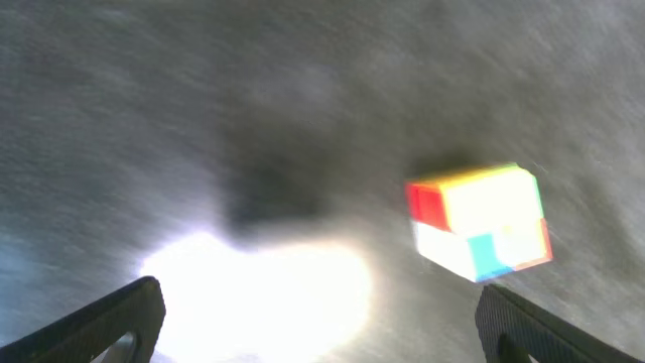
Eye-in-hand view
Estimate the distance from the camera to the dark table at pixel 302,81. 20.8 cm.
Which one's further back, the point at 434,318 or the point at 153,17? The point at 434,318.
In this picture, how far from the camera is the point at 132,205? 19.5 cm.
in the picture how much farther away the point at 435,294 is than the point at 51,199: 4.2 cm.
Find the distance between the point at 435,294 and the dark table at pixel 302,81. 17.1 cm.
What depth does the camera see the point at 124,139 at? 19.2 cm.
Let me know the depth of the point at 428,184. 20.6 cm.
